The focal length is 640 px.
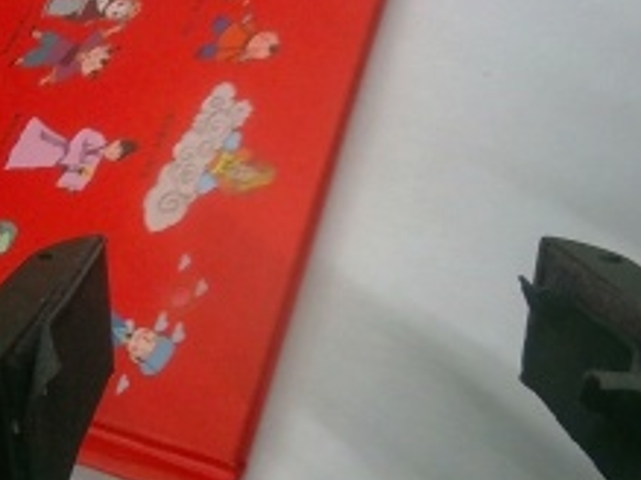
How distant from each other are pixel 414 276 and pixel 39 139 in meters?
0.101

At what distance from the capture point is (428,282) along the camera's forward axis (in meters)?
0.139

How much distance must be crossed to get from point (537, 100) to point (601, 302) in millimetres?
84

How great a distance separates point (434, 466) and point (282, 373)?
3.5cm

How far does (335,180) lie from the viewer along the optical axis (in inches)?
6.04

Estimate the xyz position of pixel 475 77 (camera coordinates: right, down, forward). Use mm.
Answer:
(38, -40, 160)

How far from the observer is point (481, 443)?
124 mm

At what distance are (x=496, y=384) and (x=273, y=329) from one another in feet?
0.147

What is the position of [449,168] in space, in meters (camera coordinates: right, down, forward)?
(0.029, -0.017, 0.150)

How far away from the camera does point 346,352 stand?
135mm

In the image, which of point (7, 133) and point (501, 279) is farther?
point (7, 133)

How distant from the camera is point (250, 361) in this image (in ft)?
0.417

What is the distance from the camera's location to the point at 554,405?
93mm

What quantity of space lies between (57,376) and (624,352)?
0.219 feet

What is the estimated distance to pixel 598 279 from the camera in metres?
0.083

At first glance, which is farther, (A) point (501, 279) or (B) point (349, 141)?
(B) point (349, 141)

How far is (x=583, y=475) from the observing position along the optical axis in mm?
119

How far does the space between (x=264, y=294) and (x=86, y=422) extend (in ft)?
0.180

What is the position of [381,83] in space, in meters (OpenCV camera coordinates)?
(0.015, -0.040, 0.164)

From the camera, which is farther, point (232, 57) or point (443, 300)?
point (232, 57)

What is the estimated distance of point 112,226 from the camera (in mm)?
145
